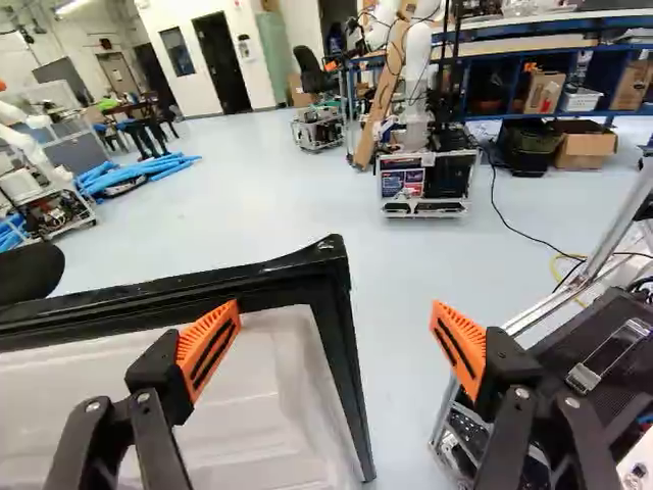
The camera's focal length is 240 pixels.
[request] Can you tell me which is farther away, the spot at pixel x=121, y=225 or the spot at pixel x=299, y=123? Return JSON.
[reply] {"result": "spot at pixel x=299, y=123"}
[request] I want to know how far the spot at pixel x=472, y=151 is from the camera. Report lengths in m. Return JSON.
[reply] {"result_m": 1.31}
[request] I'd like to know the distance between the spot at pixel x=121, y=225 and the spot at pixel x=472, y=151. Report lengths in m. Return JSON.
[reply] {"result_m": 2.86}
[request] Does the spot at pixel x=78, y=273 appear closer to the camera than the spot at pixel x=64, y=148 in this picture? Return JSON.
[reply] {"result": true}
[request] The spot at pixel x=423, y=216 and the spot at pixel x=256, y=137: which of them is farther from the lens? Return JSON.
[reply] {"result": "spot at pixel x=256, y=137"}
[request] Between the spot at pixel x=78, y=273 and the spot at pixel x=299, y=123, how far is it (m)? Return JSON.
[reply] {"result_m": 2.56}
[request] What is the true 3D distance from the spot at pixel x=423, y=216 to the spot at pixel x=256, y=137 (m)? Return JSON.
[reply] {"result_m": 3.68}
